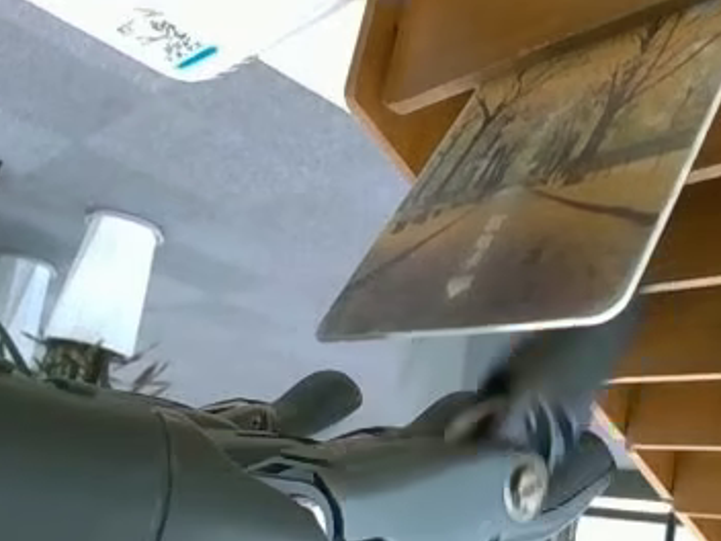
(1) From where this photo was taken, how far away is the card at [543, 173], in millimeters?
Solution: 115
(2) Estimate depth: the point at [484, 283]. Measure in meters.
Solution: 0.105
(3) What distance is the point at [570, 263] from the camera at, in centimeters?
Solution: 9.7
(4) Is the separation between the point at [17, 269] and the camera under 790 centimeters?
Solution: yes
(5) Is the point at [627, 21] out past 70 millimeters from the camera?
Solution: yes
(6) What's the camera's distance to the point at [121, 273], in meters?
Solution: 2.878
